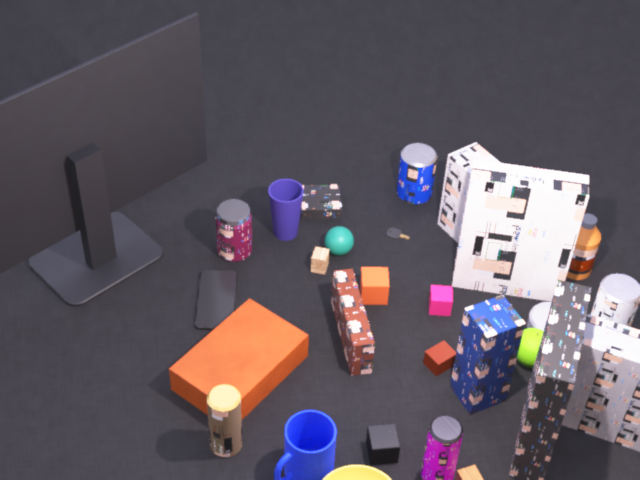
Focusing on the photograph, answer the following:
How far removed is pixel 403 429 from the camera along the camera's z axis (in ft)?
5.868

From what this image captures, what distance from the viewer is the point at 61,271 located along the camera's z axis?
79.17 inches

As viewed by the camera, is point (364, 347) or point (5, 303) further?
point (5, 303)

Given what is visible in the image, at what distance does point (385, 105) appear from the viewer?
243.1cm

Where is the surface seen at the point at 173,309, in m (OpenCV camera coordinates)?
(-0.273, 0.130, 1.965)

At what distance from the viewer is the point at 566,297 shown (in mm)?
1650

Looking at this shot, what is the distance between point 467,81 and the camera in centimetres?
250.8

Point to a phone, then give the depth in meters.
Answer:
(215,298), 1.977 meters

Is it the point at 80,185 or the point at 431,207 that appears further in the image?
the point at 431,207

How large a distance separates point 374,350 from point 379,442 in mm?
236

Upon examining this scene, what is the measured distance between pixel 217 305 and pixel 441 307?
0.417 m

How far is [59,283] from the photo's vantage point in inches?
78.30

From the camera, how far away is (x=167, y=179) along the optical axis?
206.6cm

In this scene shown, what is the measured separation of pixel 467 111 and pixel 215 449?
107.5 cm

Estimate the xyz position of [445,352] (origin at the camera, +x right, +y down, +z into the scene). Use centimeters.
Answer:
(22.2, 19.9, 186.8)

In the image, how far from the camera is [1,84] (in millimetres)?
2441

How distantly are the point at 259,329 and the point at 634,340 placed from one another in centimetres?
63.4
